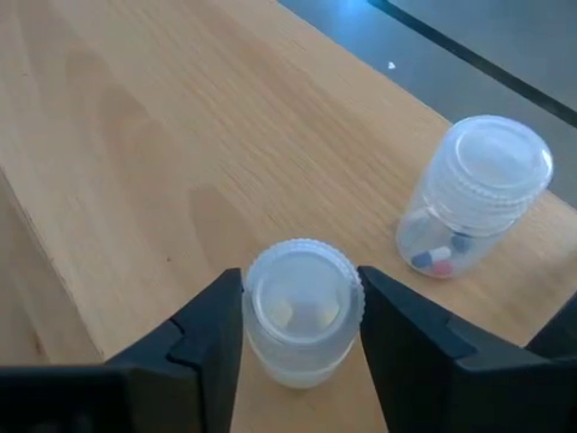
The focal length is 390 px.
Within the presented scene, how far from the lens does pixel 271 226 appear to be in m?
0.174

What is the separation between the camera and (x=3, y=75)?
226 millimetres

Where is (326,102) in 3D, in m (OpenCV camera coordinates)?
(0.020, -0.061, 0.210)

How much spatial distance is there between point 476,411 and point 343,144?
154mm

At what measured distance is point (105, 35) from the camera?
241 millimetres

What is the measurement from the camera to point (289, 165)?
19.0 cm

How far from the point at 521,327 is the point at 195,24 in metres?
0.240

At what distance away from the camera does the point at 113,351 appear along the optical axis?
0.486 ft

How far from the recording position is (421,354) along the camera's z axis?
6.9 centimetres

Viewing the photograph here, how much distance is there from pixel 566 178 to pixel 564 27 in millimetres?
835

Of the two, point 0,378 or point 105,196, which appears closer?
point 0,378

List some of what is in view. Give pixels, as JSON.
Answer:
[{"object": "clear medicine bottle", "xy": [302, 314]}]

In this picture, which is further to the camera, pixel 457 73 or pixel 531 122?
pixel 457 73

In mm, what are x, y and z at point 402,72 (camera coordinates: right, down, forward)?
(464, -590, 1618)

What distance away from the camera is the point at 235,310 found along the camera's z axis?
0.280 feet

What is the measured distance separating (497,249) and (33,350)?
322 mm

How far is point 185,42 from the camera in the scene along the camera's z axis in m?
0.236

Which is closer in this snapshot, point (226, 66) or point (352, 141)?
point (352, 141)
